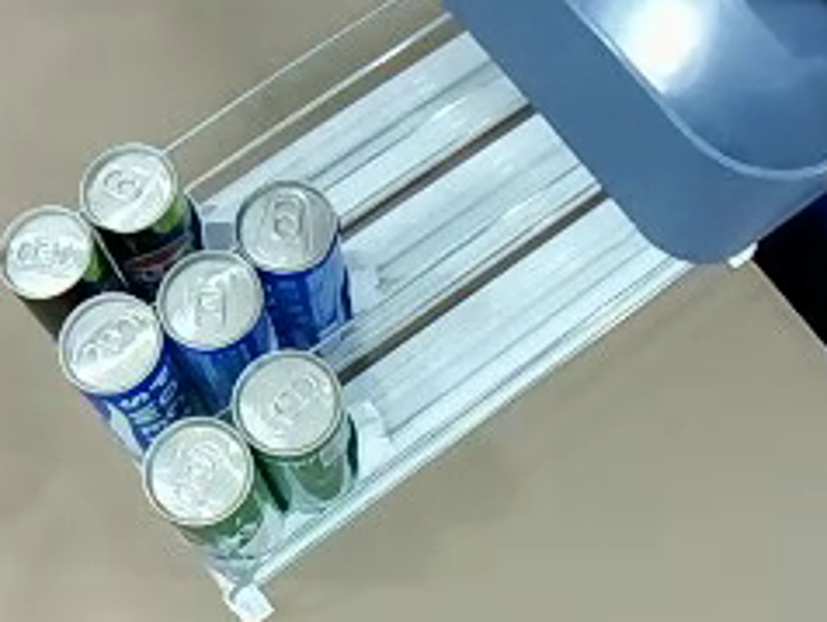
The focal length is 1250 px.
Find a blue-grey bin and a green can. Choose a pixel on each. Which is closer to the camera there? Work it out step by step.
Blue-grey bin: pixel (714, 88), depth ≈ 52.4 cm
Green can: pixel (290, 411), depth ≈ 57.8 cm
Comparison: 52.4 < 57.8
Closer: blue-grey bin
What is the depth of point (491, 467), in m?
0.712
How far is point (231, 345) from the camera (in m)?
0.591
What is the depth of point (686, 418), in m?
0.722
